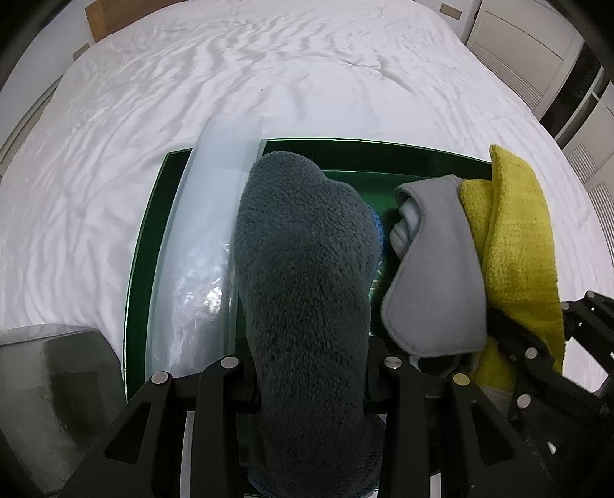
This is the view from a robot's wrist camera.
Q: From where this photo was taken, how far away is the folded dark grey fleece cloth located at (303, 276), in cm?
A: 6.2 centimetres.
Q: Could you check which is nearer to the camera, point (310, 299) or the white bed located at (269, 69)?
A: Point (310, 299).
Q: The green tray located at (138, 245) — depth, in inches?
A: 4.1 inches.
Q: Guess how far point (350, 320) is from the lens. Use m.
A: 0.063 metres.
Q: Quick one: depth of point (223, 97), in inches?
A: 6.9 inches.
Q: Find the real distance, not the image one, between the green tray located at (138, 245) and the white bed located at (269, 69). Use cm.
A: 23.7 centimetres.
